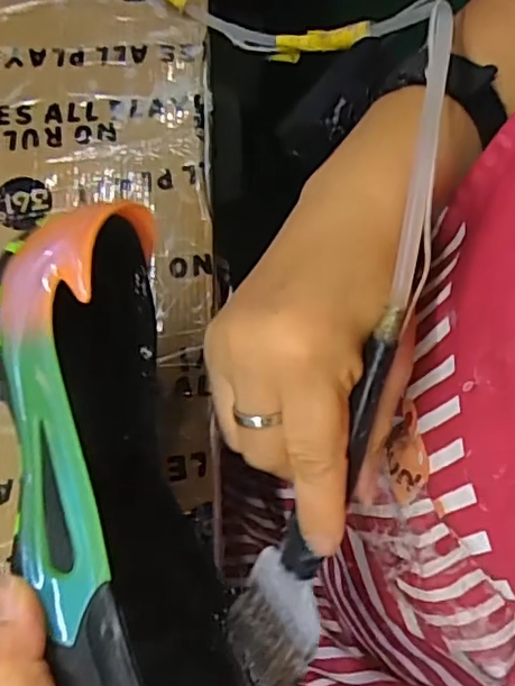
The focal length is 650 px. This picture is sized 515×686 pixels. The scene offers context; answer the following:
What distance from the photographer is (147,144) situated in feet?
1.312

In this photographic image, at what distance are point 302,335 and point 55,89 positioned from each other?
293mm

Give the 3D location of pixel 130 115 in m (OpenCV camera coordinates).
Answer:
(-0.077, -0.139, 0.405)

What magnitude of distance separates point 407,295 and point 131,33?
0.308m

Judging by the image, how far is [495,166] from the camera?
0.244 metres

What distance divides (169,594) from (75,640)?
0.234 ft

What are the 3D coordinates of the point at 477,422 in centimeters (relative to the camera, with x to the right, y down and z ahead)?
(7.6, 2.8, 22.2)

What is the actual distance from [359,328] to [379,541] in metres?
0.172

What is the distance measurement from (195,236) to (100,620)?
23.8 centimetres

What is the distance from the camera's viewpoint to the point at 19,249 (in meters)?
0.260

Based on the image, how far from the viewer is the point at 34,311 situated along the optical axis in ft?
0.803

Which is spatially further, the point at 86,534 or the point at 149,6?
the point at 149,6

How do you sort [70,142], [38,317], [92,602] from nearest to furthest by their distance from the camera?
[92,602]
[38,317]
[70,142]

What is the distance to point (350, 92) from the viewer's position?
32.2 centimetres

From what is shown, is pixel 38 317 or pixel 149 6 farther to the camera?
pixel 149 6

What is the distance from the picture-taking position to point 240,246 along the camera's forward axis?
1176 mm

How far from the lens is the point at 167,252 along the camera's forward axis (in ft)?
1.253

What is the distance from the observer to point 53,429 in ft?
0.752

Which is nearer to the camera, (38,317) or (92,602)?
(92,602)

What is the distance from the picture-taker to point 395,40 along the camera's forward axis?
13.81 inches

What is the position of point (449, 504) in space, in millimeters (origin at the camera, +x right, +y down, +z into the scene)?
(72, 61, 239)

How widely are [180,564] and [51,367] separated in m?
0.100

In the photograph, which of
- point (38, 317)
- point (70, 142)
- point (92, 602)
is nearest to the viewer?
point (92, 602)
